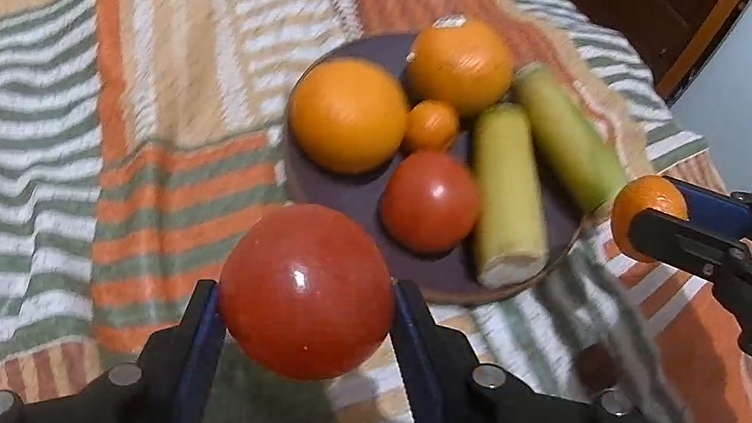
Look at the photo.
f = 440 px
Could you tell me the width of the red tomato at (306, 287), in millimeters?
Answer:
It's about 43 millimeters across.
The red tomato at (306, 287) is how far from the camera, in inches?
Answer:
Looks like 3.8 inches.
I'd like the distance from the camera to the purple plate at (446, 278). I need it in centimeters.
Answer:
Roughly 21.7 centimeters from the viewpoint.
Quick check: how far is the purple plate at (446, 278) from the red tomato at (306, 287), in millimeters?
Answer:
About 141 millimeters apart.
